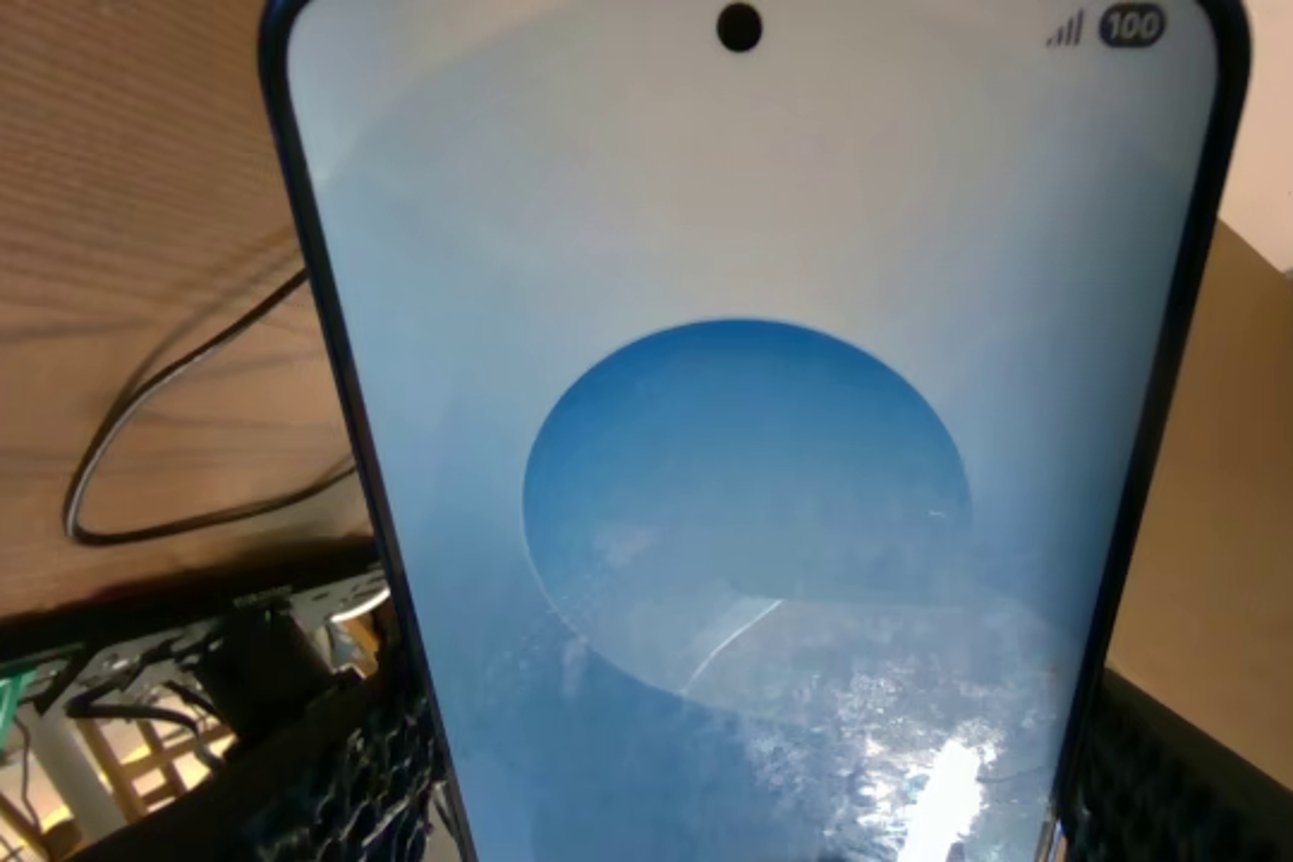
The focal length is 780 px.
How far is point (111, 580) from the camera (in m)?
0.415
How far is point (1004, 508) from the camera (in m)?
0.075
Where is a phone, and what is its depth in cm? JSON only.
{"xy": [757, 255], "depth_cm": 6.6}
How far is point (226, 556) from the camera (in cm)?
47.9
